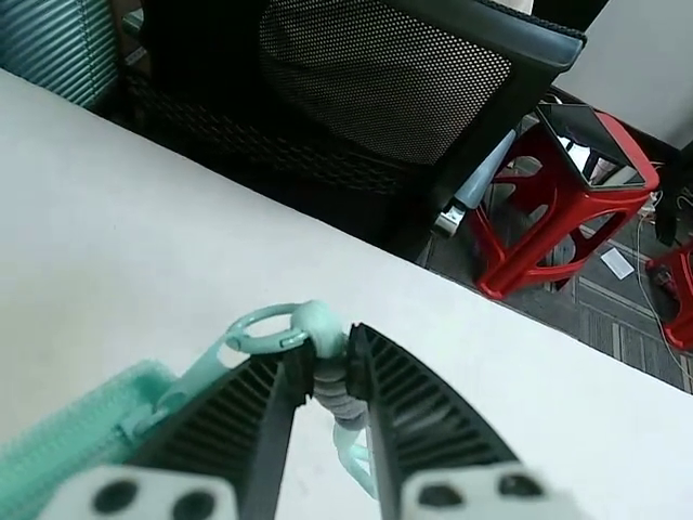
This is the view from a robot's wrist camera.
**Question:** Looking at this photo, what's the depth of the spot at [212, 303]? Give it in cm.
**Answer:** 34.8 cm

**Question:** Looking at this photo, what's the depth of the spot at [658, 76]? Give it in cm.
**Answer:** 189.5 cm

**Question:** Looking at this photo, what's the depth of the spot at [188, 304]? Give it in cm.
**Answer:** 34.2 cm

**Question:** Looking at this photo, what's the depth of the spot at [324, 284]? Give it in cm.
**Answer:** 39.2 cm

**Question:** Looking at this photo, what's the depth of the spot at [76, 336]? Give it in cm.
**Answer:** 30.7 cm

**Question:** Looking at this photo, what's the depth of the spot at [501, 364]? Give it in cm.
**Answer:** 44.2 cm

